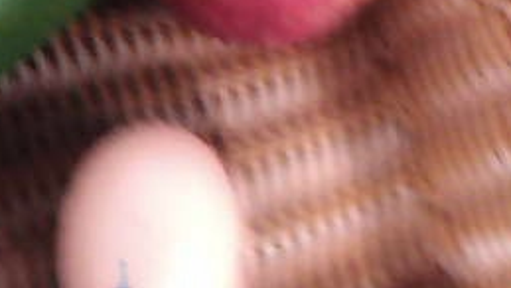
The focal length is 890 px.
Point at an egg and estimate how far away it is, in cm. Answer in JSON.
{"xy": [148, 214], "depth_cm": 20.6}
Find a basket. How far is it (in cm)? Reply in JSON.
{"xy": [429, 164], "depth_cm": 25.1}
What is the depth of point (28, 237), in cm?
23.6
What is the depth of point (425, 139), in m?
0.251
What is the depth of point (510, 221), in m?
0.231
